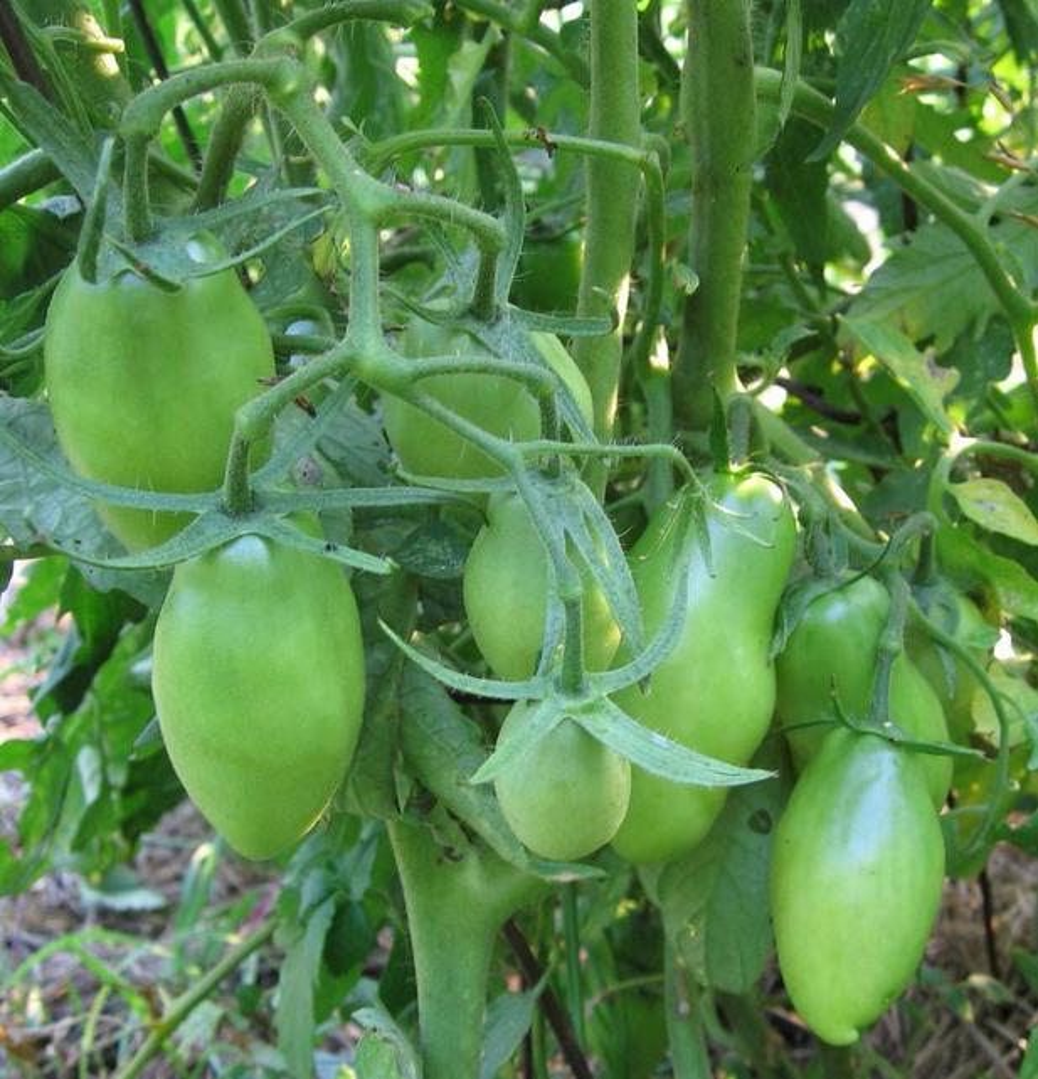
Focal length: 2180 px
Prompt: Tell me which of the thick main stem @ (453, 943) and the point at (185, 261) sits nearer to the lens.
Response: point at (185, 261)

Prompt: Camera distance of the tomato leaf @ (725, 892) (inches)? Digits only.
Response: 22

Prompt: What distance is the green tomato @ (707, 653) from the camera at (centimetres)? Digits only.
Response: 51

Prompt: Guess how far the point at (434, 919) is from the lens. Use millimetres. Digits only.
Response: 558

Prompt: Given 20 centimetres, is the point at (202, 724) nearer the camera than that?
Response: no

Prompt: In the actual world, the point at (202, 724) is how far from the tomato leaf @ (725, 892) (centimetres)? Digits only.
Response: 18

